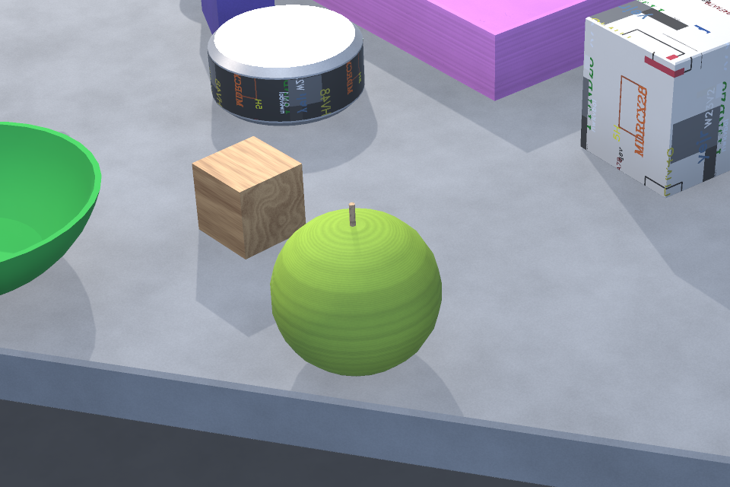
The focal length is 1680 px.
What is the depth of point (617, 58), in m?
0.82
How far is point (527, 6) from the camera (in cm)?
100.8
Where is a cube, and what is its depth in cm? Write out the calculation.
Pixel: (249, 196)
Edges: (197, 220), (302, 174)
Size in the image = √((302 - 197)² + (220 - 174)²) = 115 px
Physical size ≈ 5.8 cm
Depth = focal length · physical size / size in the image = 1680 · 5.8 / 115 = 84.7 cm
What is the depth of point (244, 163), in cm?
79.5
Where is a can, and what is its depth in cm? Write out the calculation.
Pixel: (286, 65)
Edges: (209, 70), (363, 60)
Size in the image = √((363 - 209)² + (70 - 60)²) = 154 px
Physical size ≈ 8.3 cm
Depth = focal length · physical size / size in the image = 1680 · 8.3 / 154 = 90.5 cm
